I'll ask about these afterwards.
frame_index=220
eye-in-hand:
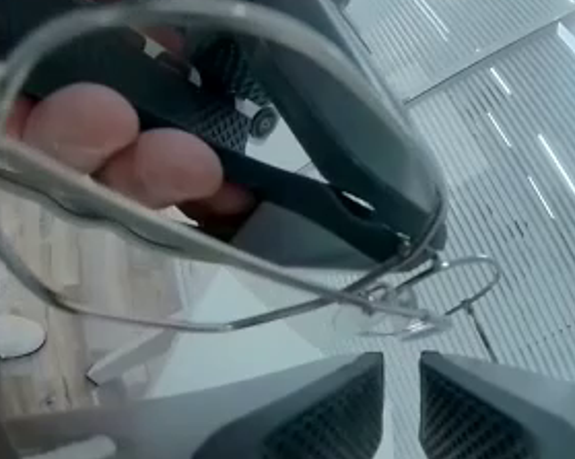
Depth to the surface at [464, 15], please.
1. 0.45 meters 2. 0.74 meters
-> 2. 0.74 meters
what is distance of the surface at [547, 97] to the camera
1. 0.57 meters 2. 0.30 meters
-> 1. 0.57 meters
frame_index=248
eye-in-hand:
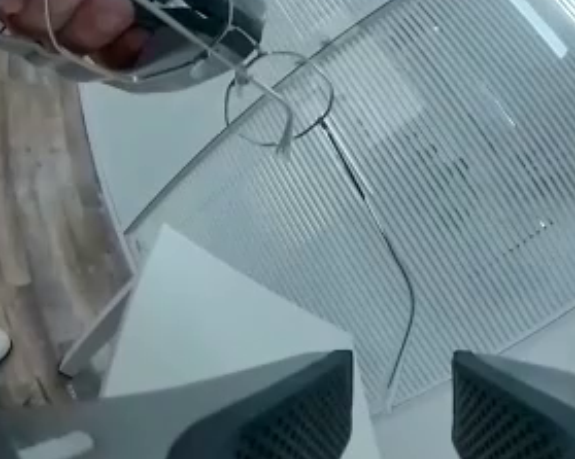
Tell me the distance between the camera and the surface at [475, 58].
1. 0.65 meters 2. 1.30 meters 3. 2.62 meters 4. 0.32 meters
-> 1. 0.65 meters
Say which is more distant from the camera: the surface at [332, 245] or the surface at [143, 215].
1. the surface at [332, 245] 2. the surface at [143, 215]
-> 2. the surface at [143, 215]
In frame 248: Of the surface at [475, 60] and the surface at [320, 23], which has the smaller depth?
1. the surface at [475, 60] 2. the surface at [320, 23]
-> 1. the surface at [475, 60]
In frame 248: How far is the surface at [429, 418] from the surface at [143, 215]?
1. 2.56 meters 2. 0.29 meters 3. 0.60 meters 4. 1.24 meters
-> 4. 1.24 meters
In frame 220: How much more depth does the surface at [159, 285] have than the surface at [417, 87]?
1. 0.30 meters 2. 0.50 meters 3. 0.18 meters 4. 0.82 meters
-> 2. 0.50 meters
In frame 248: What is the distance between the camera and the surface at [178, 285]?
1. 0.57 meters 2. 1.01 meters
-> 1. 0.57 meters
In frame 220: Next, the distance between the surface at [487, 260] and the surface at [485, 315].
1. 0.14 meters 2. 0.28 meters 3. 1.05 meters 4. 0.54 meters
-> 1. 0.14 meters
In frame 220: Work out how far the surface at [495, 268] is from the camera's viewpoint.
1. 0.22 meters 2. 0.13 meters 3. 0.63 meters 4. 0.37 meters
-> 3. 0.63 meters
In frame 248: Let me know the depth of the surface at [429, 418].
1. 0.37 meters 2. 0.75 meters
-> 2. 0.75 meters
